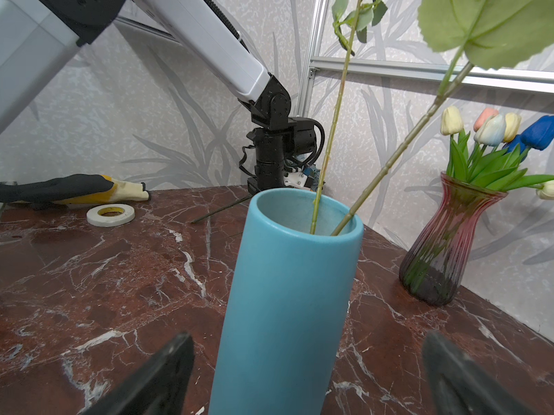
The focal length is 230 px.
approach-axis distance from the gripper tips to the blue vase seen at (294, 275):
1.2 inches
